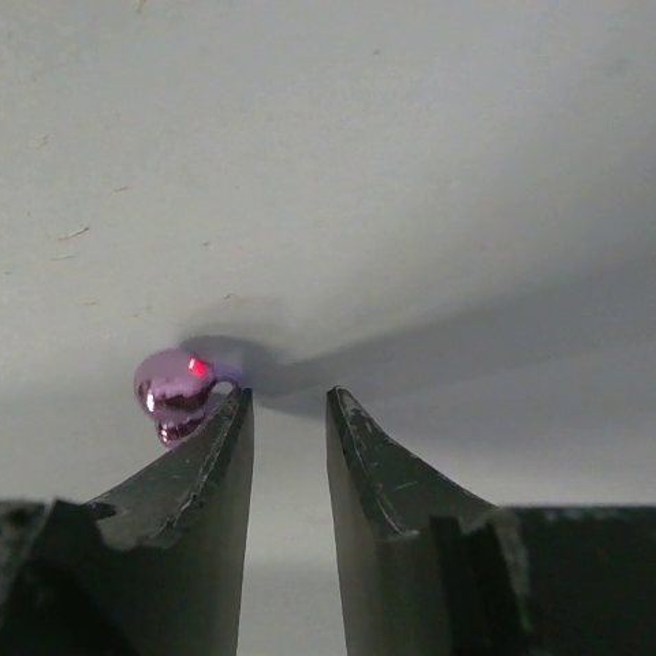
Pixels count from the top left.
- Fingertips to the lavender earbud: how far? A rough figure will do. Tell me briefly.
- Roughly 3 cm.
